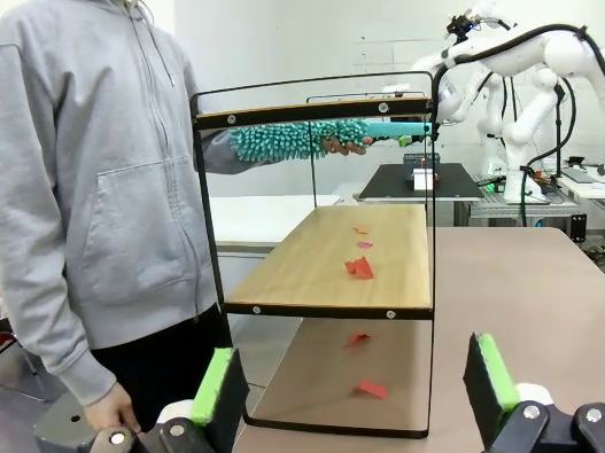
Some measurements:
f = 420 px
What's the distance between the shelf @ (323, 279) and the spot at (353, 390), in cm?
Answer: Approx. 16.6 centimetres.
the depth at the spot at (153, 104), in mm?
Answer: Approx. 592 millimetres.
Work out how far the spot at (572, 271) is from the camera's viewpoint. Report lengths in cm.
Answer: Approx. 74.1 centimetres.
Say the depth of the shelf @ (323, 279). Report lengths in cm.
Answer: Approx. 43.3 centimetres.
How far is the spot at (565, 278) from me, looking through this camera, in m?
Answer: Approx. 0.711 metres.
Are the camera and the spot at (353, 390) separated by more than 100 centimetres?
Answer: No.
